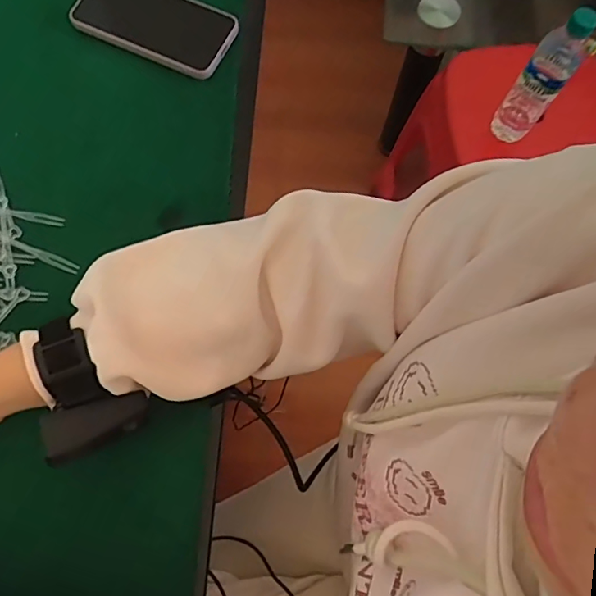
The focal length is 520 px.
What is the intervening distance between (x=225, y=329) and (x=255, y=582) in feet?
1.130

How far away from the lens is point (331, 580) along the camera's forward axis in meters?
0.564

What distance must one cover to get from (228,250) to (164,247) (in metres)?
0.052

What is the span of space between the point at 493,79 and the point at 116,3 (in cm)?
67.4

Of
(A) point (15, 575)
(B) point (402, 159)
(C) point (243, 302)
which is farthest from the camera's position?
(B) point (402, 159)

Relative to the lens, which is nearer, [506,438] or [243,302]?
[506,438]

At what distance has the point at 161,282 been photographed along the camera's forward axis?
366 millimetres

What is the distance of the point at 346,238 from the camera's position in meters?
0.343

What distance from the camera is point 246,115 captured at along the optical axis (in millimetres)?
504

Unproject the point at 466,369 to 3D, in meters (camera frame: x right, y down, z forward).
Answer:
(0.094, 0.040, 0.290)

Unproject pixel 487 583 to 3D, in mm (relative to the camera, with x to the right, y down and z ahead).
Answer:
(77, 116, 213)

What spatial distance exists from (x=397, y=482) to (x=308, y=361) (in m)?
0.111

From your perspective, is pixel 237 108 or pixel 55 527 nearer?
pixel 55 527

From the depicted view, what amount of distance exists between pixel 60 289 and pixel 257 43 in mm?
318

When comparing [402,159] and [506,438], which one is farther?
[402,159]

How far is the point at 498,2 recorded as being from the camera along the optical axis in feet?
3.167

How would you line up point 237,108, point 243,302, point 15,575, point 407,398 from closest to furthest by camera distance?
point 407,398, point 243,302, point 15,575, point 237,108

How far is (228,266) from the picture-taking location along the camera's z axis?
1.214 ft

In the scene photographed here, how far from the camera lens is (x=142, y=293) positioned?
36.1 centimetres

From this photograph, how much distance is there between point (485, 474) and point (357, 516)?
0.415 ft

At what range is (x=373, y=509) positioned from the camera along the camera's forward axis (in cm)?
32.9

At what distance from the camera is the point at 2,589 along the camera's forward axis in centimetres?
41.2

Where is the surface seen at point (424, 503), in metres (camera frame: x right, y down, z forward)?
(0.071, 0.116, 0.295)
